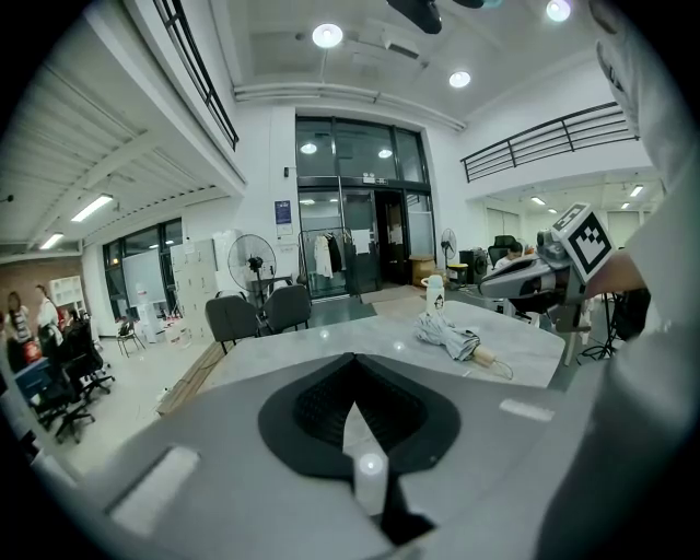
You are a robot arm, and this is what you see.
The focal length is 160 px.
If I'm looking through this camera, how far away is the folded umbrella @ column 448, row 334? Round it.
About 45 centimeters.
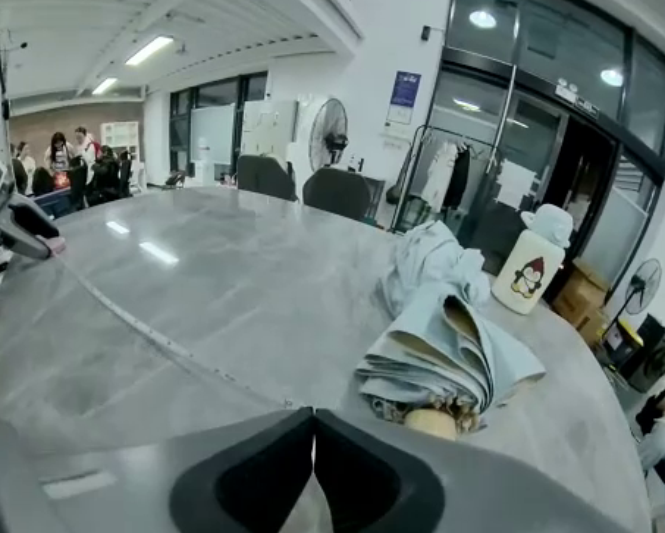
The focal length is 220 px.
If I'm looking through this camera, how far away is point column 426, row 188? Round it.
About 268 centimeters.
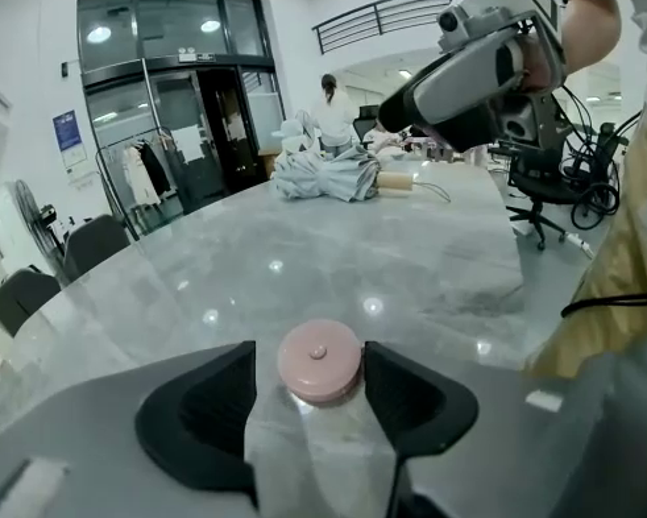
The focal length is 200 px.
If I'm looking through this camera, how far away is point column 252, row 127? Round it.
About 310 centimeters.
